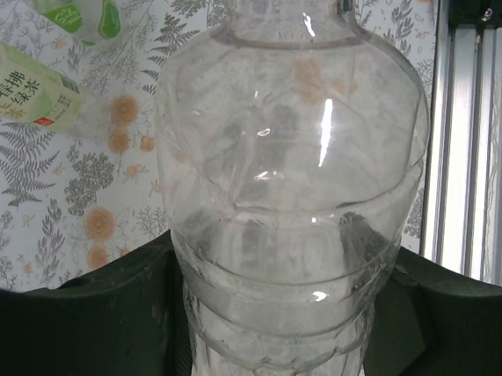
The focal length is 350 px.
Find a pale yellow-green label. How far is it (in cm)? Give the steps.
Location: (34, 95)
Edges: (17, 120), (42, 65)
Apparent size = √((42 − 17)² + (120 − 65)²) = 60 px
Real size ≈ 5.8 cm
Distance = focal length × real size ÷ apparent size = 350 × 5.8 ÷ 60 = 33.8 cm
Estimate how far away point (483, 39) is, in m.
0.387
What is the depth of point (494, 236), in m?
0.362
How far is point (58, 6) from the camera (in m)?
0.355
